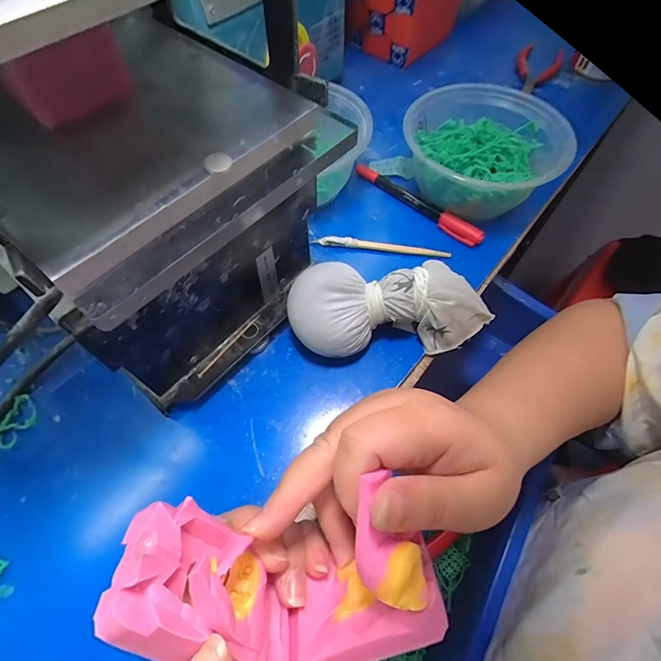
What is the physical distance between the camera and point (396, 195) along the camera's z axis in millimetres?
357

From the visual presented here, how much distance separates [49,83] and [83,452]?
21.1cm

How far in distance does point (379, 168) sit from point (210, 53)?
215 millimetres

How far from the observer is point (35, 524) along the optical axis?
229mm

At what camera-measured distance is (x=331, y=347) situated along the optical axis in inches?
10.12

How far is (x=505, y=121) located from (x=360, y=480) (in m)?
0.34

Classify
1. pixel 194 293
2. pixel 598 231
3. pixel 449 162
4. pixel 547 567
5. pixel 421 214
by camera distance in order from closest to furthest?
pixel 194 293
pixel 547 567
pixel 449 162
pixel 421 214
pixel 598 231

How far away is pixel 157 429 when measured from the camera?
0.26 meters

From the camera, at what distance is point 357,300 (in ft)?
0.84

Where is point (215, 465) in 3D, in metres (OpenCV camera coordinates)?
(-0.075, 0.088, 0.246)

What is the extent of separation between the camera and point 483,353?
1.489 ft

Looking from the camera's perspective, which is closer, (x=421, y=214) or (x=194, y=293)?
(x=194, y=293)

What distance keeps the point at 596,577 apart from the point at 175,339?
0.877 feet

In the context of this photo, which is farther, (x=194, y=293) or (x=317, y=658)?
(x=194, y=293)

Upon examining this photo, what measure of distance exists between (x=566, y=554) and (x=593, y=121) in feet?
1.66

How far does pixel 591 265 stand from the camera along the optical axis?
2.394ft

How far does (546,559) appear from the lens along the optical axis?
0.838ft

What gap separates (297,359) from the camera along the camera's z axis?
0.28m

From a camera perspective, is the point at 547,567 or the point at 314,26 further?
the point at 314,26

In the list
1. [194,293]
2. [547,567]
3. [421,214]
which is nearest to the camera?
[194,293]

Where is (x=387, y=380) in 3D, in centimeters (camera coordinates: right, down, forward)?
(4.1, 3.6, 27.2)

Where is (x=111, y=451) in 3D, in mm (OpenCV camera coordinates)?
(-145, 80, 251)

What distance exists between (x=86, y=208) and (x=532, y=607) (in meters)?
0.32
